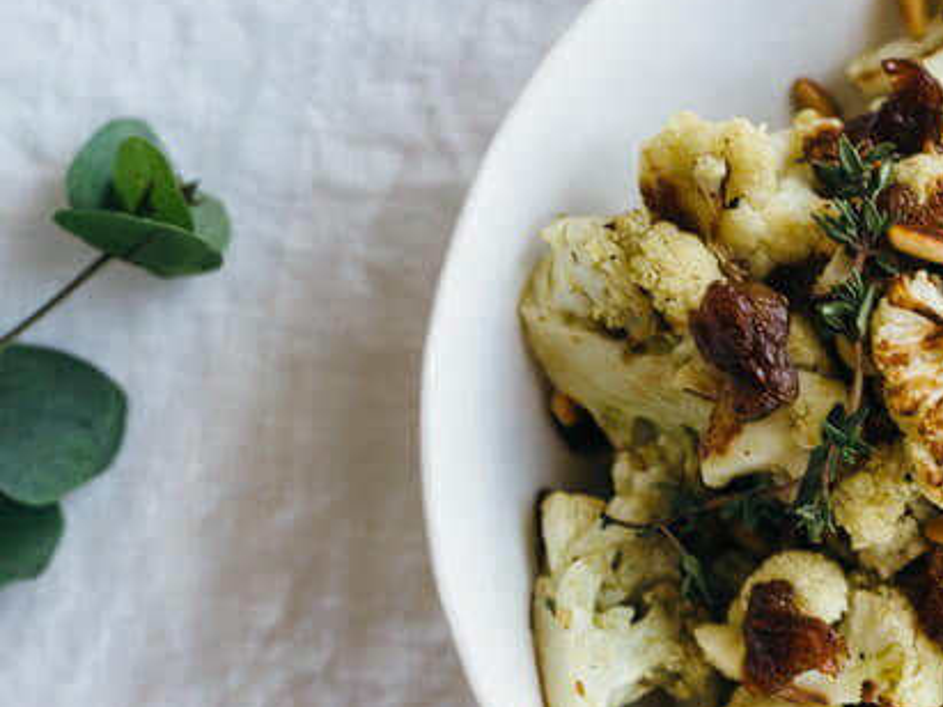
Looking through the camera, the chopped date @ [749, 345] is about 46 cm away.
The depth of the spot at pixel [866, 177] is 47 cm.
The spot at pixel [138, 597] is at a depth of 57 cm.
In this image, the depth of the spot at pixel [170, 95] is roughly 57 cm.
From the viewpoint of this photo, the roasted cauliflower floret @ [604, 623] is 50 cm away.
The distance from the camera to the spot at pixel [813, 671] is 47 cm.
